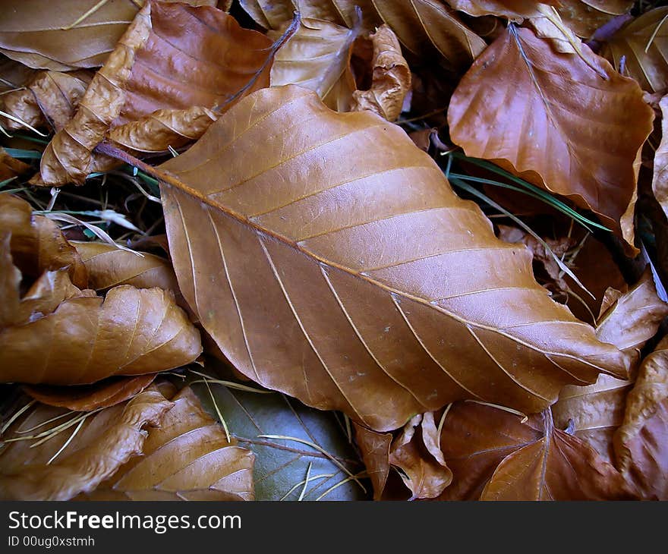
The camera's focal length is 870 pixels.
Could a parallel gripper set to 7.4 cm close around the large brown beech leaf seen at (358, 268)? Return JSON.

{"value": true}

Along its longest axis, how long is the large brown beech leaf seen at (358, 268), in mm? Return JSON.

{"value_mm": 80}

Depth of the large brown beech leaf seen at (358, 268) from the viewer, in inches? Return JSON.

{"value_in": 5.1}

